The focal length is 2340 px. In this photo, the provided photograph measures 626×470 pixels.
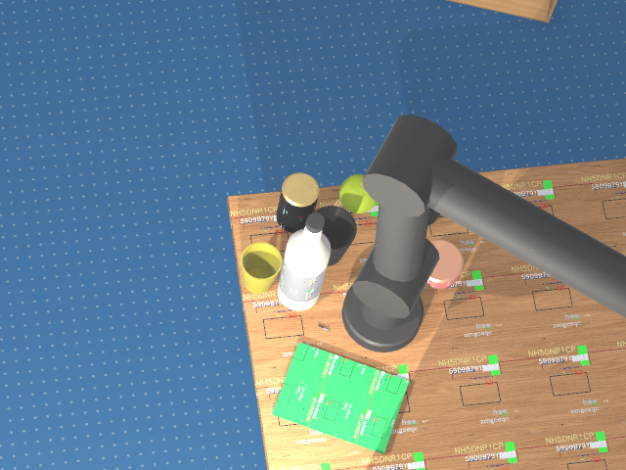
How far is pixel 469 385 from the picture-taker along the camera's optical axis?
4116 mm

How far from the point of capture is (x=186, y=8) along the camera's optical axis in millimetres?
5241

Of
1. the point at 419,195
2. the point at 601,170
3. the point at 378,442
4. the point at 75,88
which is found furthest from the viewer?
the point at 75,88

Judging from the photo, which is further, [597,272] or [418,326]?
[418,326]

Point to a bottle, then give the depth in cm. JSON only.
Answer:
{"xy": [304, 265], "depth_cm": 396.8}

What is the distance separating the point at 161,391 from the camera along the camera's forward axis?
191.51 inches

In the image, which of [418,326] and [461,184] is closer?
[461,184]

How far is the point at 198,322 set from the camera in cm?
493.5

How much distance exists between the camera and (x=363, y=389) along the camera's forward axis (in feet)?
13.39

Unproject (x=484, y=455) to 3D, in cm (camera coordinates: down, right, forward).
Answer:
(38.3, 29.8, 406.5)

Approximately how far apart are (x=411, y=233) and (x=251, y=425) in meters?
1.20

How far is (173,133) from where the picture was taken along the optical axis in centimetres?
511.0

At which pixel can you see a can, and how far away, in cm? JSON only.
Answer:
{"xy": [296, 202], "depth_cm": 409.2}

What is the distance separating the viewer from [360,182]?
418.4 cm

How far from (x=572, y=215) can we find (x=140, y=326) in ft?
3.54

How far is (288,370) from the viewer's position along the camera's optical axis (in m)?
4.08

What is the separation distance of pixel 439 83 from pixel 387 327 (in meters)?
1.25

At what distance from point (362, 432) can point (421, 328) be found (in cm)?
22.9

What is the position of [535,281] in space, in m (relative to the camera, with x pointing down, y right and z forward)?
(0.083, 0.400, 4.211)
